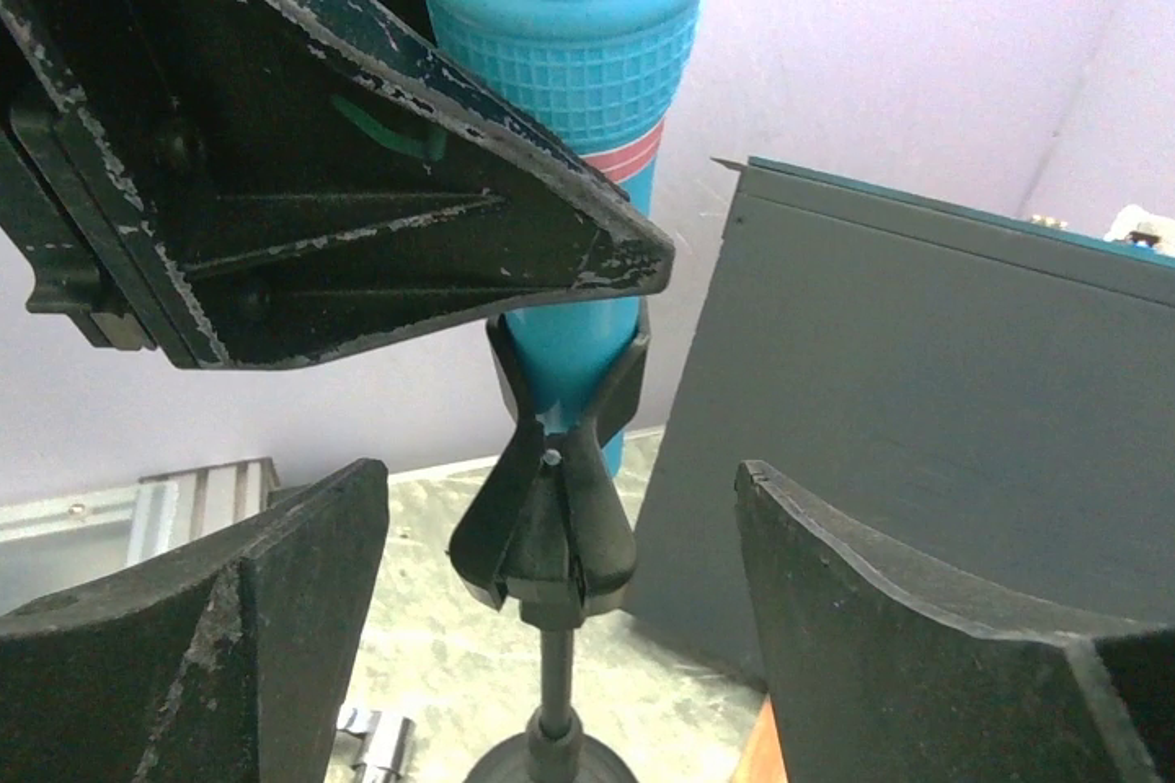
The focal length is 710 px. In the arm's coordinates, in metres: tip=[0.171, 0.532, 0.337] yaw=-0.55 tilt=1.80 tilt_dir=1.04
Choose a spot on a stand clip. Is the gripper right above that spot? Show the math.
Stand clip: pixel (549, 524)
Spot straight below the gripper: (558, 477)
Error right in the picture ≈ -0.002 m
Error up in the picture ≈ -0.001 m
Picture right, in the arm's axes = (cos(yaw), sin(yaw)) = (cos(-0.55), sin(-0.55)) = (0.853, -0.523)
Picture up, in the arm's axes = (-sin(yaw), cos(yaw)) = (0.523, 0.853)
Move = error right × picture right + error up × picture up = -0.002 × (0.853, -0.523) + (-0.001) × (0.523, 0.853) = (-0.002, 0.000) m
Goal = tip + move = (0.171, 0.532) + (-0.002, 0.000) = (0.169, 0.532) m
Length of the move = √((-0.002)² + 0.000²) = 0.002 m
Lined up (within 0.02 m)? 0.002 < 0.02, so yes
